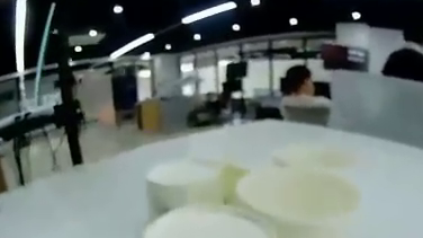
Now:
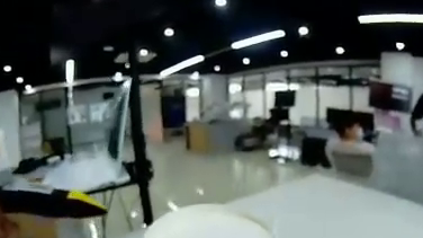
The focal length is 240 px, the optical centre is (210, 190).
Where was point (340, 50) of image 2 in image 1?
[293, 21]
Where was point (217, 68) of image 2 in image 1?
[168, 46]
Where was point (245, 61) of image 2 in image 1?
[196, 37]
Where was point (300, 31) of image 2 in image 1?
[252, 2]
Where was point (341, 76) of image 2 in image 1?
[295, 48]
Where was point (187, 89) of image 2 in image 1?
[138, 71]
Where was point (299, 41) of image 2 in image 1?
[251, 13]
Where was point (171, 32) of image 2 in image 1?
[120, 9]
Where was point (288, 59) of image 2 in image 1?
[240, 33]
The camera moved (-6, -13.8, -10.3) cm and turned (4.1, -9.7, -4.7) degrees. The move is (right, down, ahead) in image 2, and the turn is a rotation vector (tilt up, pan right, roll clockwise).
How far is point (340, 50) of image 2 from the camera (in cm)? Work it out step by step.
Same point in image 1: (293, 21)
Lens distortion: too large to triangulate
Depth by eye ≈ 385.1 cm
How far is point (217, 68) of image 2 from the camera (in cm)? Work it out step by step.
Same point in image 1: (168, 46)
Lens distortion: too large to triangulate
Depth by eye ≈ 527.0 cm
